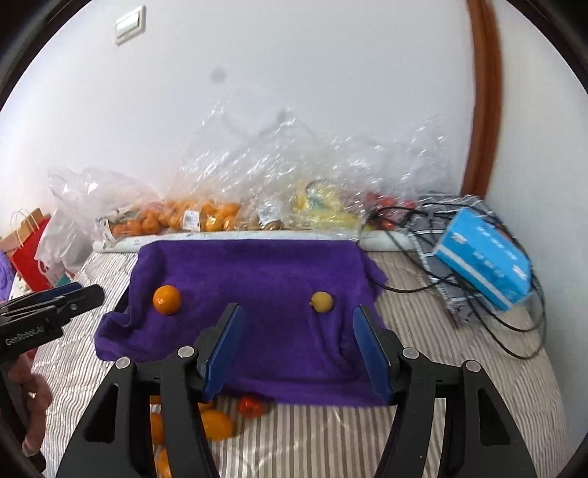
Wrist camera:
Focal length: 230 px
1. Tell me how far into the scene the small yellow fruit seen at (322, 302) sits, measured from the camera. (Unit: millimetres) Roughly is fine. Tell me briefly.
Around 256 mm.
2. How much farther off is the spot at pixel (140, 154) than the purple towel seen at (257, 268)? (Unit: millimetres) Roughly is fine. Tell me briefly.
The spot at pixel (140, 154) sits 74 mm further back.
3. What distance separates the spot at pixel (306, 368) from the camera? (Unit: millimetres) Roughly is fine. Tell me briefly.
The spot at pixel (306, 368) sits about 211 mm away.
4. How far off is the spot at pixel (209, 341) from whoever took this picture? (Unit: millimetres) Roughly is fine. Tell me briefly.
Roughly 80 mm from the viewpoint.
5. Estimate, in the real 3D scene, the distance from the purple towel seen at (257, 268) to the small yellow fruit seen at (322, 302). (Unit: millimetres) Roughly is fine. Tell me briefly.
About 117 mm, straight-line.
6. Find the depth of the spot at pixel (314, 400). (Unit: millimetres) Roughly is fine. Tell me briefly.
Its depth is about 175 mm.
